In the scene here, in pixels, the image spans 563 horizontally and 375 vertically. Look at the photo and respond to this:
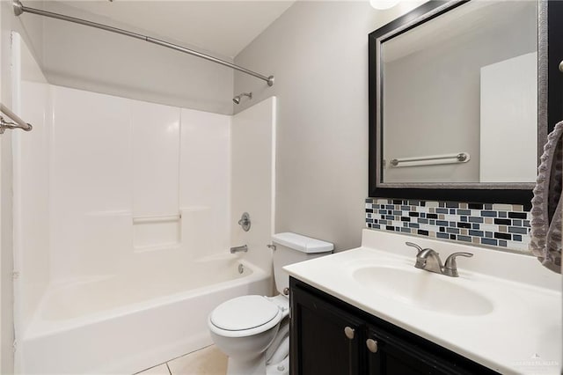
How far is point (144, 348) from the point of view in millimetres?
1470

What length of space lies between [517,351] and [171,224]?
7.84ft

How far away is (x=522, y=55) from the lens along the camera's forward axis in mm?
821

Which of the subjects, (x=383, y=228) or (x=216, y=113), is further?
(x=216, y=113)

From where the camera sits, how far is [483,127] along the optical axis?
0.92m

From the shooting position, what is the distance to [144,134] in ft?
7.03

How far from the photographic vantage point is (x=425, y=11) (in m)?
1.06

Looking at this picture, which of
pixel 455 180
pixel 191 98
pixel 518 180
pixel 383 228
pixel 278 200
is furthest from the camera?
pixel 191 98

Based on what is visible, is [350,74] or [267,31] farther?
[267,31]

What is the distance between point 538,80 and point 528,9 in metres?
0.26

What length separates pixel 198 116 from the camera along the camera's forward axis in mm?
2408

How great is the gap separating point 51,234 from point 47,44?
4.66 ft

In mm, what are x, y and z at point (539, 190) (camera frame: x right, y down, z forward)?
(604, 7, 559)

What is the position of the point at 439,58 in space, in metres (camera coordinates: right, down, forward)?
(0.69, -0.56, 1.04)

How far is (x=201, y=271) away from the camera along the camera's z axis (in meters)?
2.34

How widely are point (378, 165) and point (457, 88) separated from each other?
0.44 metres

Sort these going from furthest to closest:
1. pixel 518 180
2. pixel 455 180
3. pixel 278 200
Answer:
pixel 278 200 > pixel 455 180 > pixel 518 180

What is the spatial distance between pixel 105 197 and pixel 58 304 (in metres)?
0.80

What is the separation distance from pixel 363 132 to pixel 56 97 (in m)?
2.22

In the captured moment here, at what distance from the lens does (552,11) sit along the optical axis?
753 mm

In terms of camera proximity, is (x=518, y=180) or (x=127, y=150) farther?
(x=127, y=150)

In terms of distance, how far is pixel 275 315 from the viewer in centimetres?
131

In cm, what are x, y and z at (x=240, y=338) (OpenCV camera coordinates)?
(-20, 75, 119)
